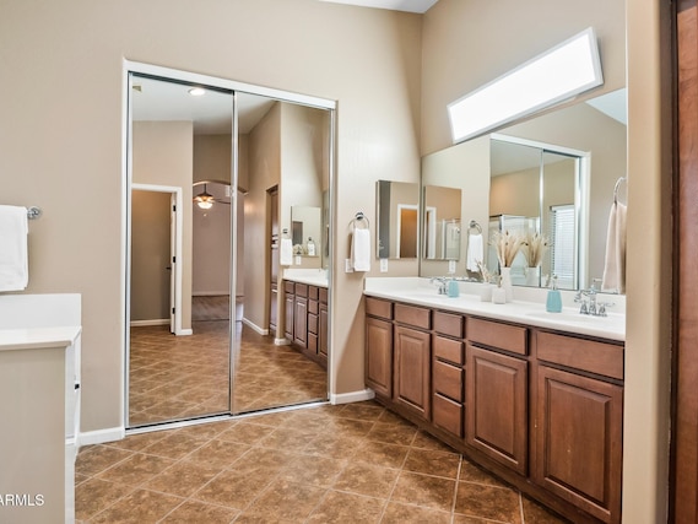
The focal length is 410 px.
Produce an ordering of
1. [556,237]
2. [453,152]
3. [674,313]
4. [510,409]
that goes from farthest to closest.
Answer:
[453,152] > [556,237] > [510,409] > [674,313]

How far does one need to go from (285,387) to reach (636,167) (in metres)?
2.87

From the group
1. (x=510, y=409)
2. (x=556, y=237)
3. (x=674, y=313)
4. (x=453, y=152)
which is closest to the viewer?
(x=674, y=313)

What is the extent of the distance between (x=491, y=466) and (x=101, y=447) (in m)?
2.32

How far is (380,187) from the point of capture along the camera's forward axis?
3.56m

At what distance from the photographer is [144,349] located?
9.43 feet

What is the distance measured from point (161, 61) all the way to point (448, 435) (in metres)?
3.04

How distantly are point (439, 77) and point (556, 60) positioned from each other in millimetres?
1193

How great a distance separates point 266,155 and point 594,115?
2.25 metres

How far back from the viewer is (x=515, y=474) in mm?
2097

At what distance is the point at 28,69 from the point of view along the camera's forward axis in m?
2.44

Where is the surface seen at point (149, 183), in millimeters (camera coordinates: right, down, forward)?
(-1395, -547, 2888)

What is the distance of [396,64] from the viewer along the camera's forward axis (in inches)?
142

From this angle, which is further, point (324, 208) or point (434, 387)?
point (324, 208)

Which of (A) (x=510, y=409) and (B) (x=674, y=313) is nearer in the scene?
(B) (x=674, y=313)

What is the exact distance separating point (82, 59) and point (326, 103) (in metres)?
1.67

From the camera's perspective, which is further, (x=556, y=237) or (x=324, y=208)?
(x=324, y=208)

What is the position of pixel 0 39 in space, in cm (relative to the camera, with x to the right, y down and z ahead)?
(-200, -128, 238)

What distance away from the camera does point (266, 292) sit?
11.4ft

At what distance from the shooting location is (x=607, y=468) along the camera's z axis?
1.63 metres

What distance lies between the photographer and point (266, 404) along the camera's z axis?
3223 millimetres

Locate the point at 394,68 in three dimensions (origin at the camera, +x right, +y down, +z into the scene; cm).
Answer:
(39, -168, 360)

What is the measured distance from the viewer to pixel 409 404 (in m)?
2.90
